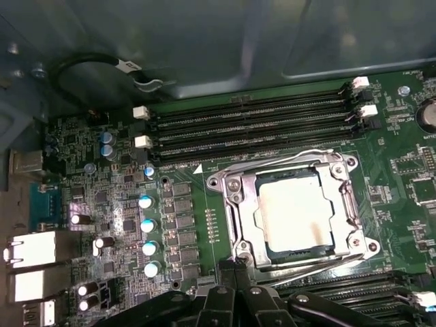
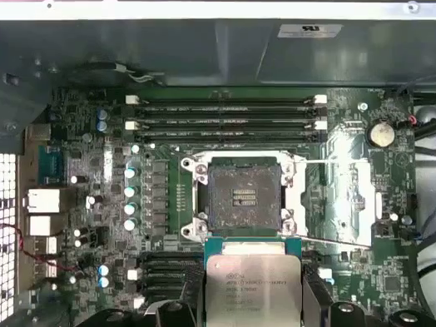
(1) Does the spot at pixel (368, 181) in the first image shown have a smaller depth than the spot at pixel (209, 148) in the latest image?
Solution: Yes.
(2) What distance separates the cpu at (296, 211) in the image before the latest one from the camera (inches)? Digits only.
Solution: 6.6
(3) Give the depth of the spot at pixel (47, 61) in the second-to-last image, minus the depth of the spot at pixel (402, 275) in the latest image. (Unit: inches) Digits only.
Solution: -5.2
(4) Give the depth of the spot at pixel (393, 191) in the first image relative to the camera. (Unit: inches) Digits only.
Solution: 7.0
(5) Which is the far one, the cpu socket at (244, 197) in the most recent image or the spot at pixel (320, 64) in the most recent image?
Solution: cpu socket at (244, 197) in the most recent image
